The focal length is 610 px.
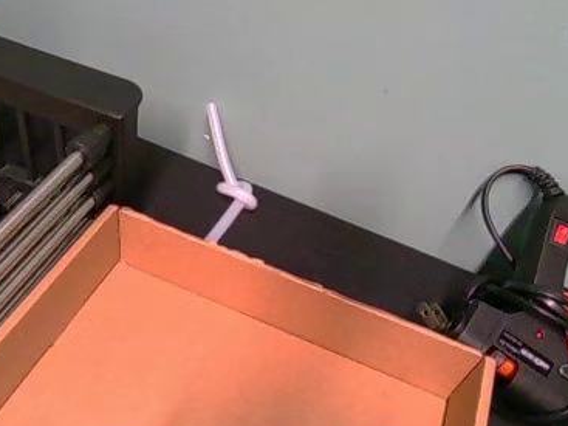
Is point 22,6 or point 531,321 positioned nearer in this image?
point 531,321

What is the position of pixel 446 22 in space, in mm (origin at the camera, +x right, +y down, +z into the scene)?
(77, -90, 309)

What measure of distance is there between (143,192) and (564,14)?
0.793ft

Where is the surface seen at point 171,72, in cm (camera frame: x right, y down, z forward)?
(-7.2, -8.8, 39.0)

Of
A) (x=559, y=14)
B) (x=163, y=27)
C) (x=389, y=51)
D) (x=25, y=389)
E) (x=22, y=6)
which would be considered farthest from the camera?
(x=22, y=6)

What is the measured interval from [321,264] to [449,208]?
82 mm

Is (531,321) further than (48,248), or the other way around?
(531,321)

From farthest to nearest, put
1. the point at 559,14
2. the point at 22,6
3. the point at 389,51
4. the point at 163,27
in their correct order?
the point at 22,6
the point at 163,27
the point at 389,51
the point at 559,14

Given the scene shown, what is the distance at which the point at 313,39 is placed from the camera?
1.117 feet

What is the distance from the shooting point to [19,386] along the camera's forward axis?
264 mm

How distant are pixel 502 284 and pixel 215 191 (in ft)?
0.589

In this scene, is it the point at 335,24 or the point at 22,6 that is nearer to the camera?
the point at 335,24

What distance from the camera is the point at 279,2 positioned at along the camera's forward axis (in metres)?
0.336

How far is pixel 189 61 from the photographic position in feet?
1.246

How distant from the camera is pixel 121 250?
32.5cm

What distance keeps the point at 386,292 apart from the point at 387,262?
24 millimetres

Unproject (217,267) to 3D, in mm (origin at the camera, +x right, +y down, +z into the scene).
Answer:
(-34, 28, 306)

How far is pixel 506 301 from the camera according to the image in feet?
0.984

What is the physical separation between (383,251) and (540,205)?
0.091m

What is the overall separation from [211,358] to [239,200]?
0.364 ft

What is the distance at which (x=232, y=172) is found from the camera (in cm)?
38.7

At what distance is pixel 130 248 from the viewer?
0.322 meters

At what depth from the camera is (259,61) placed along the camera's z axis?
361mm
